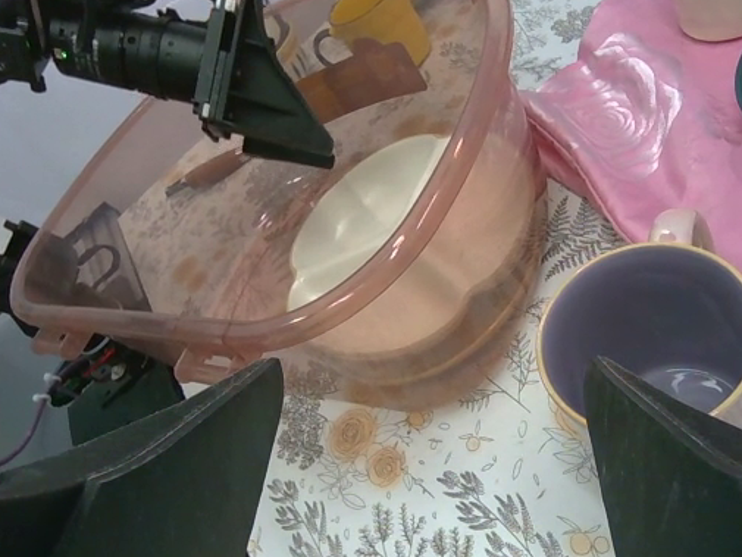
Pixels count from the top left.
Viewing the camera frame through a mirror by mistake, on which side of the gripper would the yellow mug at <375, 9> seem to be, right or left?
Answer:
right
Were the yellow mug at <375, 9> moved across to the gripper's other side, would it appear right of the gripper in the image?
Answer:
yes
